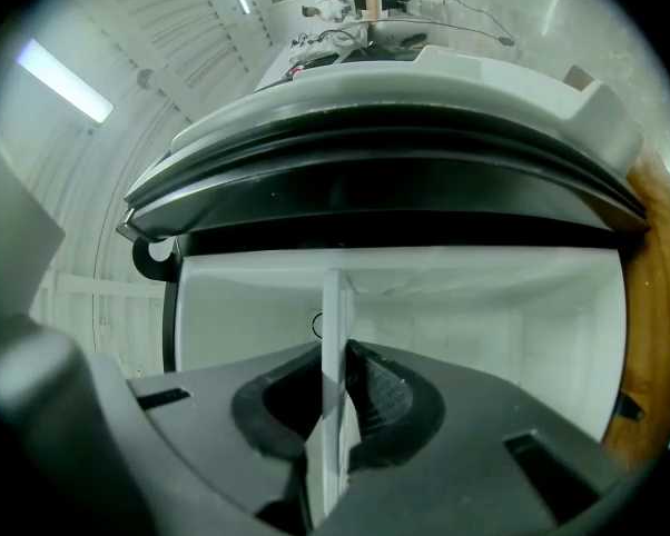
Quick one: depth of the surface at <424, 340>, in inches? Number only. 10.2
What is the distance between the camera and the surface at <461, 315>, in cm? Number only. 25.5
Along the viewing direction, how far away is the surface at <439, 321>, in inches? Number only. 10.3
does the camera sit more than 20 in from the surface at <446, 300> no
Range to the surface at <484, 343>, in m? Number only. 0.232
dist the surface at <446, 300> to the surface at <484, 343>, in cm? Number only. 11.4
